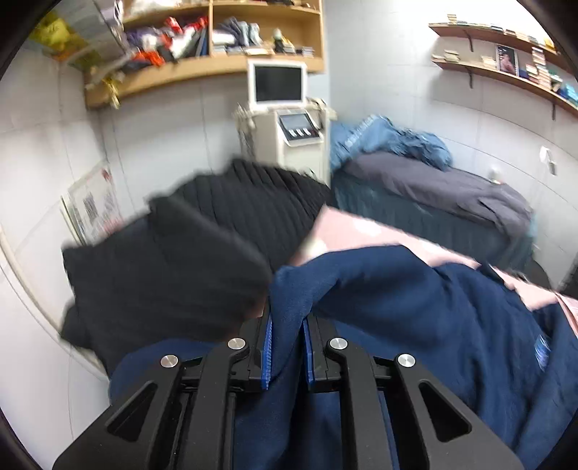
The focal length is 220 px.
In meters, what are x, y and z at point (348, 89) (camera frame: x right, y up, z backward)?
(0.625, 1.644, -1.884)

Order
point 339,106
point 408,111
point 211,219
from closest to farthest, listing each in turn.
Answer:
point 211,219 < point 408,111 < point 339,106

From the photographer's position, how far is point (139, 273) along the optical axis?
23.4 cm

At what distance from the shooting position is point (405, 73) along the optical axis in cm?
125.1

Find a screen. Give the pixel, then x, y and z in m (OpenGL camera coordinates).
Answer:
[279, 84], at (-0.055, 0.862, -0.973)

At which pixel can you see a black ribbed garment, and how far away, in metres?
(202, 260), 0.270 metres

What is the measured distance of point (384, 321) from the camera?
0.127 meters

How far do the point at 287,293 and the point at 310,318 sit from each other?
0.051 ft

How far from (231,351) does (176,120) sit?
1.472 meters

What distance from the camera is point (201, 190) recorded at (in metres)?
0.340

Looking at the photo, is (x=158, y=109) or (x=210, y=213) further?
(x=158, y=109)

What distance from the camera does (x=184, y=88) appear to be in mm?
1002

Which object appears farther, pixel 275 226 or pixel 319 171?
pixel 319 171

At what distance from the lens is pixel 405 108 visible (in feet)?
4.706

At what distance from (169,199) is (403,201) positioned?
3.683 ft

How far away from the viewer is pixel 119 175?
3.468 feet

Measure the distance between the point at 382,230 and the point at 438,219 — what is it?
562 mm

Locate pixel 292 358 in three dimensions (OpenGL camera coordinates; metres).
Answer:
(0.001, -0.045, -0.080)

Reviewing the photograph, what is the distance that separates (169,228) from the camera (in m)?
0.292
